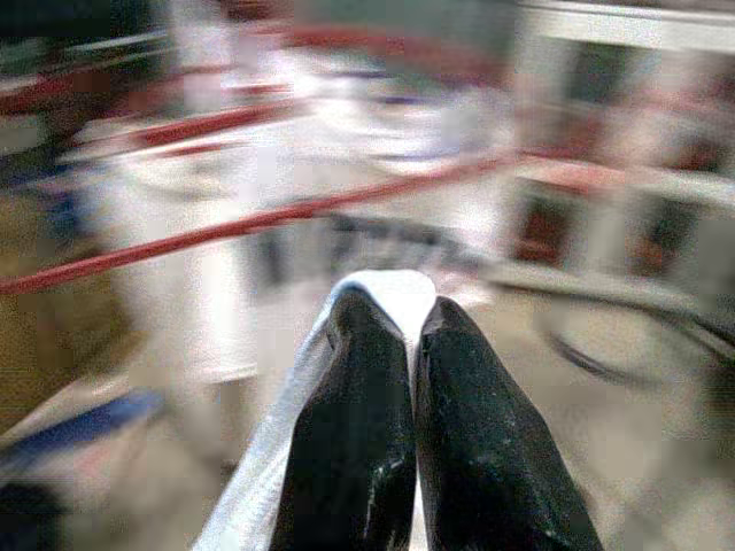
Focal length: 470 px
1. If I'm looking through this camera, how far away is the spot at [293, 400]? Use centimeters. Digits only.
10.3
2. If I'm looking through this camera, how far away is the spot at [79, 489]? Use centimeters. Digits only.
88.1
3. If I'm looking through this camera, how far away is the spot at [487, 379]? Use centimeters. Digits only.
6.8
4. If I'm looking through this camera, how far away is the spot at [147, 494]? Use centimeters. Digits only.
88.7
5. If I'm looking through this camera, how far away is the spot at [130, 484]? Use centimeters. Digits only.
90.0
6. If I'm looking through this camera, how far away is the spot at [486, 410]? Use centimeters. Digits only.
6.3
